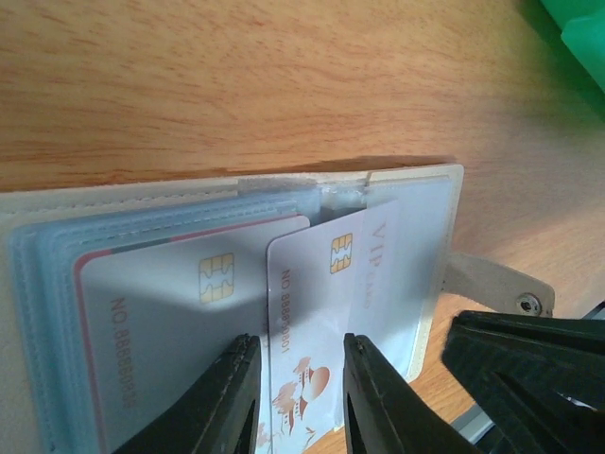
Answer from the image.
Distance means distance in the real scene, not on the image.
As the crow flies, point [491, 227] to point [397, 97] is 11 centimeters.
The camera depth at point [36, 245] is 6 centimeters.
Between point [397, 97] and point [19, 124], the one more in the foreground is point [19, 124].
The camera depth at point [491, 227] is 19 centimeters.
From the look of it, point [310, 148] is 10 centimeters from the camera.
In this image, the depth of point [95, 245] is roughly 7 centimeters.
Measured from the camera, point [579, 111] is 22 centimeters away.
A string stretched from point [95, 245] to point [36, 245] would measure 1 centimeter.
